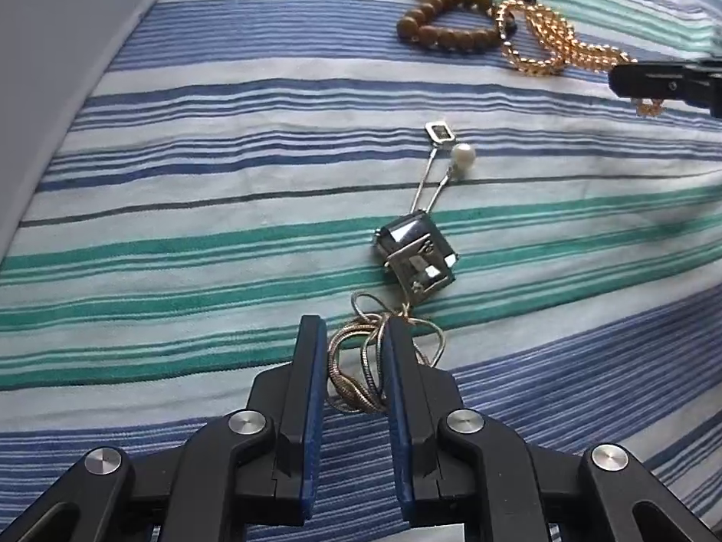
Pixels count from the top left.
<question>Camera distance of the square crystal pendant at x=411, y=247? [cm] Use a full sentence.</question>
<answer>The square crystal pendant at x=411, y=247 appears at a camera distance of 16.5 cm.</answer>
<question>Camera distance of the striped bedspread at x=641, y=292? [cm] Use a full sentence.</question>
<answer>The striped bedspread at x=641, y=292 appears at a camera distance of 19.9 cm.</answer>
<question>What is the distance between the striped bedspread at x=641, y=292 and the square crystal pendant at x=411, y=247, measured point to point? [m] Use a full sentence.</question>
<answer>The real-world distance between the striped bedspread at x=641, y=292 and the square crystal pendant at x=411, y=247 is approximately 0.130 m.</answer>
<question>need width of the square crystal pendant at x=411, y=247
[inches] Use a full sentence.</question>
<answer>To fit around the square crystal pendant at x=411, y=247, the fingers should spread 0.9 in.</answer>
